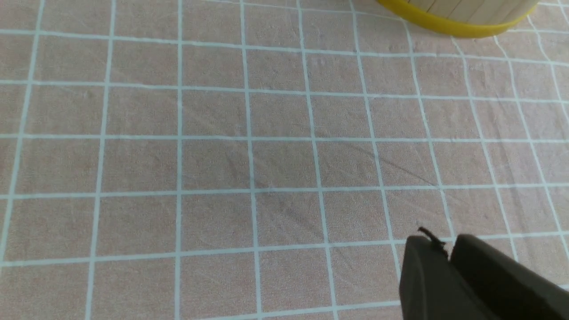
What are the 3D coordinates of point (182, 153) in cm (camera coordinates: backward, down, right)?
(-27.3, -0.8, -7.1)

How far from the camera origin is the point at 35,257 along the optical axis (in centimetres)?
23.1

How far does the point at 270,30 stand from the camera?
32.9cm

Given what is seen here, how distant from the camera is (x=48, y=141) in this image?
0.843ft

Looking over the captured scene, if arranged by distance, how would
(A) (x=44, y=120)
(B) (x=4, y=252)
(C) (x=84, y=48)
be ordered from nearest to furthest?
(B) (x=4, y=252)
(A) (x=44, y=120)
(C) (x=84, y=48)

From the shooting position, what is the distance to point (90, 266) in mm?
235

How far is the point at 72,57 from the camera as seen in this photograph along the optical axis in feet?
0.93

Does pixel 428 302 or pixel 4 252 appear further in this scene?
pixel 4 252

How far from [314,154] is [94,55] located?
0.565 ft

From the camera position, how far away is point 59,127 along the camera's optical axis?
26.2 cm

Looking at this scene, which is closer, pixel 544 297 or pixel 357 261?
pixel 544 297

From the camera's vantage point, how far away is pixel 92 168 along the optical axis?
0.26 metres

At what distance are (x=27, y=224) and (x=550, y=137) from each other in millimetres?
401

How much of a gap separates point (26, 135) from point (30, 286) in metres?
0.09

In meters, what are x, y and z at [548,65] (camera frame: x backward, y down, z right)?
(-0.384, -0.095, 0.249)

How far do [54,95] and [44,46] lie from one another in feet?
0.13

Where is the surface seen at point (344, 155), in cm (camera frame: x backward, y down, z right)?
(-29.9, -0.7, 4.3)

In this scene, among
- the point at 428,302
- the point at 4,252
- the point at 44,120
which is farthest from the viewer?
the point at 44,120

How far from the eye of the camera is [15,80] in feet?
0.88

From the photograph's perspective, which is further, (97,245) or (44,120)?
(44,120)

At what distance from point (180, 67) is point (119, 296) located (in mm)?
163

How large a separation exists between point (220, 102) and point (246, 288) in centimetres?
13.2

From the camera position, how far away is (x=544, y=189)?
1.075ft
